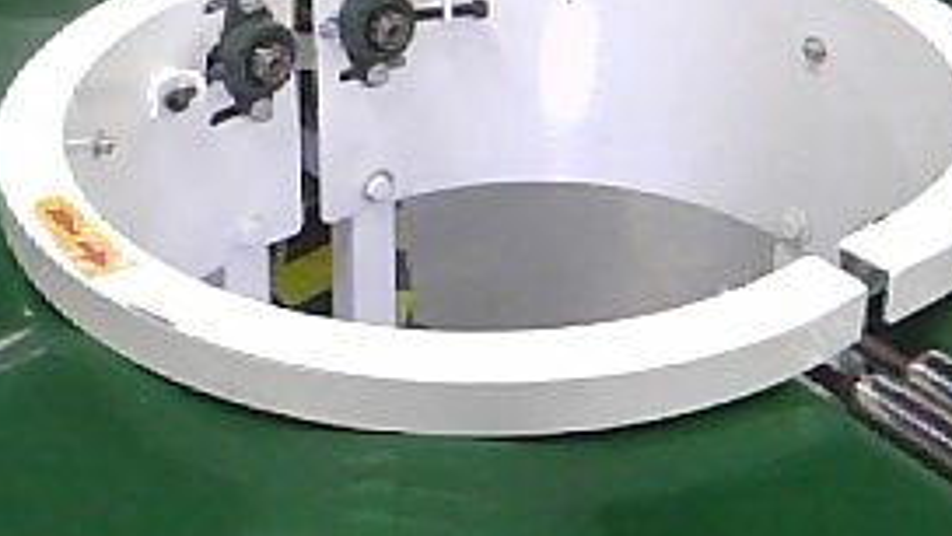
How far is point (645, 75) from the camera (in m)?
1.356
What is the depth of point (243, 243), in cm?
129.8
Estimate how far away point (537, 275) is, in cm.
242.5
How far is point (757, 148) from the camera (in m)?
1.322
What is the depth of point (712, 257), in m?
2.431
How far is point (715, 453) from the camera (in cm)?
82.1
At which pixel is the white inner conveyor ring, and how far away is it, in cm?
(460, 169), 140.2 cm
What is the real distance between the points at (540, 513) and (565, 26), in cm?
63.3
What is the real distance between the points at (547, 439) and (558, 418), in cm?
1.1
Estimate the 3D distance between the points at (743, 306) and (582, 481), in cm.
12.5
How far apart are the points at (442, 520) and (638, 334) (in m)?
0.136
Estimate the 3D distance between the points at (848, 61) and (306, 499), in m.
0.596
